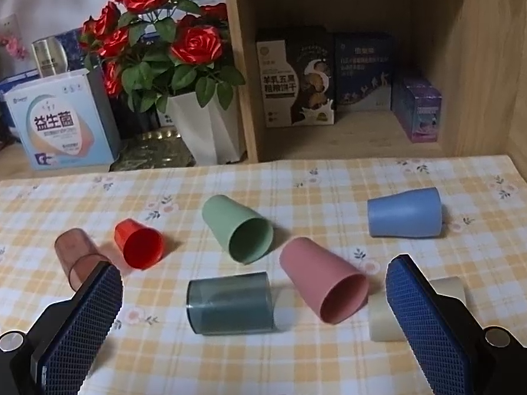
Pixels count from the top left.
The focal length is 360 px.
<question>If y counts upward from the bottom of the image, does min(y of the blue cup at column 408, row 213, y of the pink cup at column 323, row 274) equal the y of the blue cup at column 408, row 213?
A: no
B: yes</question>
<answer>A</answer>
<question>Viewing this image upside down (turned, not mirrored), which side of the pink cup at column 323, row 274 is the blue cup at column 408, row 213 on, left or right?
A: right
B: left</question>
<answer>B</answer>
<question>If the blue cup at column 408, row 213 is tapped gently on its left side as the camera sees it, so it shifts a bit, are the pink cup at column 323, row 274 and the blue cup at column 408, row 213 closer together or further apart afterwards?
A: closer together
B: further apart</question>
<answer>B</answer>
